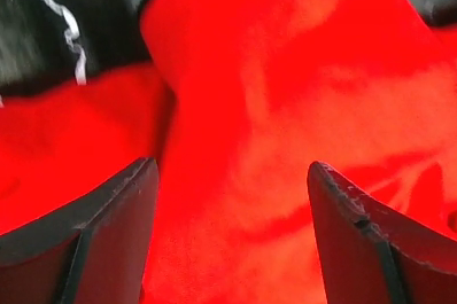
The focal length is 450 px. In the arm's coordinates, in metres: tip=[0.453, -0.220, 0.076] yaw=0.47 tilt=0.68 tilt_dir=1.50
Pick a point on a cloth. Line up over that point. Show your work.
Cloth: pixel (296, 57)
Going straight down, the gripper lands at: (198, 135)
Gap right in the image ≈ 0.045 m
Gap up in the image ≈ 0.030 m
Image right, in the arm's axes = (cos(yaw), sin(yaw)) = (cos(0.47), sin(0.47)) = (0.892, 0.453)
Image up, in the arm's axes = (-sin(yaw), cos(yaw)) = (-0.453, 0.892)
Move = gap right · image right + gap up · image up = 0.045 · (0.892, 0.453) + 0.030 · (-0.453, 0.892) = (0.027, 0.047) m
Target = tip + move = (0.453, -0.220) + (0.027, 0.047) = (0.480, -0.173) m
Length of the move = √(0.027² + 0.047²) = 0.054 m
Lined up to begin with (within 0.02 m)? 0.054 ≥ 0.02, so no
